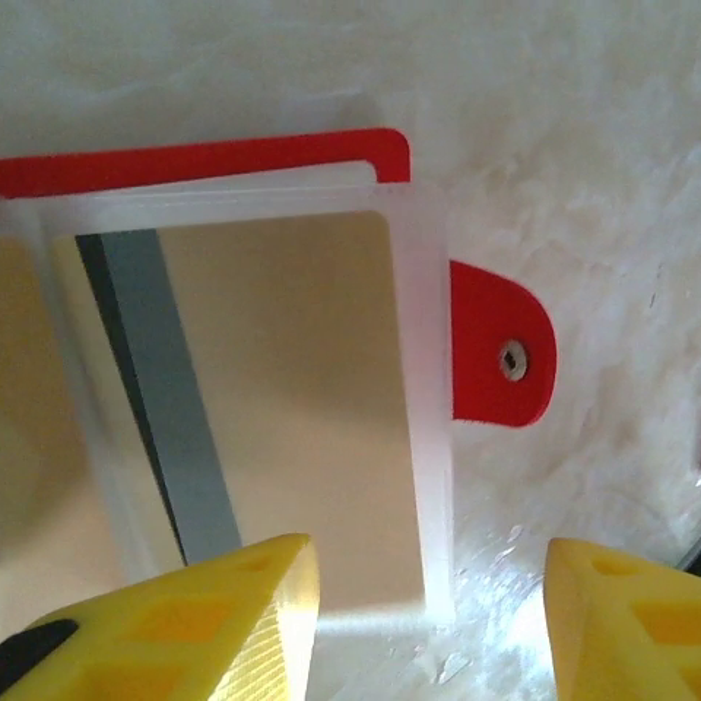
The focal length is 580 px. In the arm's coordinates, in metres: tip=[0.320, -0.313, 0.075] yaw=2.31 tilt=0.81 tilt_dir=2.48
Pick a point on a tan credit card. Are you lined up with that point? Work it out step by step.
Tan credit card: at (284, 408)
Going straight down, the gripper lands at: (317, 490)
Error right in the picture: about -0.005 m
Error up in the picture: about 0.018 m
Picture right, in the arm's axes = (cos(yaw), sin(yaw)) = (cos(2.31), sin(2.31)) = (-0.674, 0.739)
Picture up, in the arm's axes = (-sin(yaw), cos(yaw)) = (-0.739, -0.674)
Move = error right * picture right + error up * picture up = -0.005 * (-0.674, 0.739) + 0.018 * (-0.739, -0.674) = (-0.010, -0.016) m
New position = tip + move = (0.320, -0.313) + (-0.010, -0.016) = (0.310, -0.329) m
Length of the move = sqrt((-0.010)^2 + (-0.016)^2) = 0.019 m
Lined up (within 0.02 m)? 0.019 < 0.02, so yes
